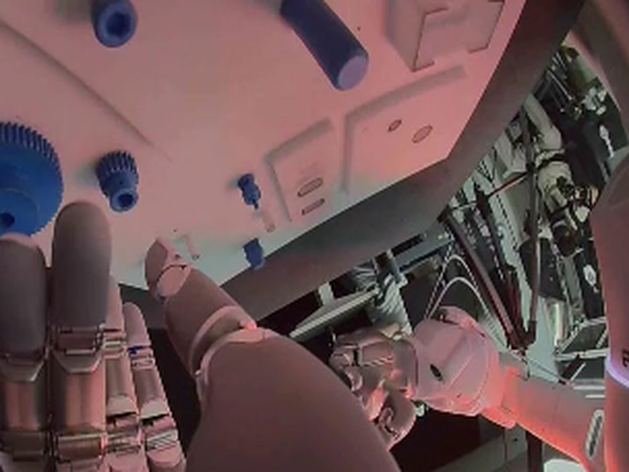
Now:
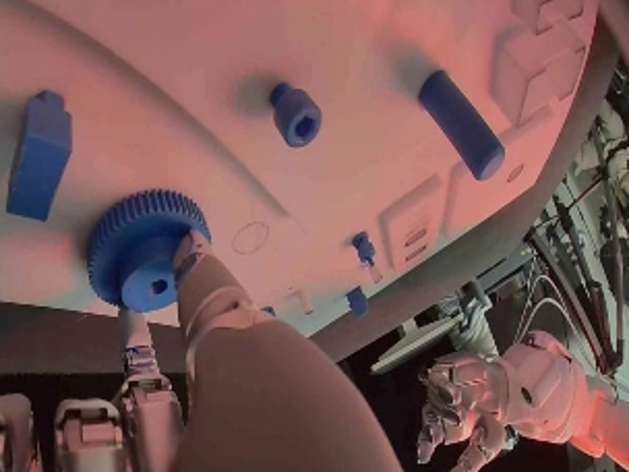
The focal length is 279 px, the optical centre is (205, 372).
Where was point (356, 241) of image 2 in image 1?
[242, 182]
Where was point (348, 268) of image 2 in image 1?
[238, 214]
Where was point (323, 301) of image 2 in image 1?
[213, 246]
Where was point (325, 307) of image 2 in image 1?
[218, 254]
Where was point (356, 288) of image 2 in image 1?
[253, 240]
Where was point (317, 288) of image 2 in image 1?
[204, 232]
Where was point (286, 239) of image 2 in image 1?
[155, 172]
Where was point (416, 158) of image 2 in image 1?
[301, 93]
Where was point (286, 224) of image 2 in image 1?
[152, 155]
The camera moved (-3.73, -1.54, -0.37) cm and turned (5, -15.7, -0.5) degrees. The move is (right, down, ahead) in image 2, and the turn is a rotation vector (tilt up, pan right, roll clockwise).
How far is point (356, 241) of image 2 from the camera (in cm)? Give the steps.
In image 1: (242, 182)
Lens distortion: too large to triangulate
Depth: about 18.5 cm
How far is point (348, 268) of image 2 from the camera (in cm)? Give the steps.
In image 1: (238, 214)
Lens distortion: too large to triangulate
Depth: about 22.7 cm
